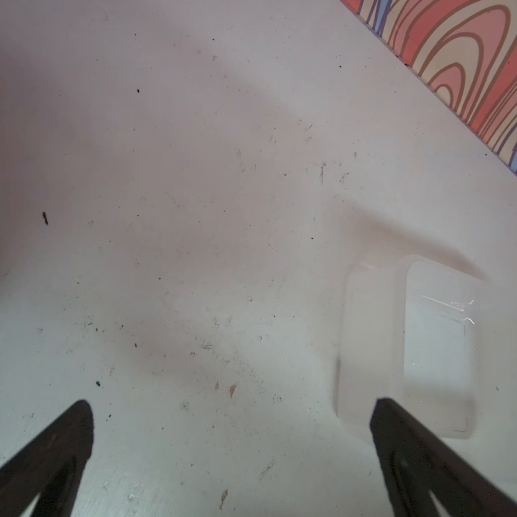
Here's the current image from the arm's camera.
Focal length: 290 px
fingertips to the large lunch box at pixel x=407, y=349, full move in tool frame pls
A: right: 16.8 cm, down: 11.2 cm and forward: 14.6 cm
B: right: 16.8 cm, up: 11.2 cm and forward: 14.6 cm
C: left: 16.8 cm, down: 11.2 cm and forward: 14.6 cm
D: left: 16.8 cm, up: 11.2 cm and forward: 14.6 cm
A

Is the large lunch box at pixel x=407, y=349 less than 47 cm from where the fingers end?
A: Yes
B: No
A

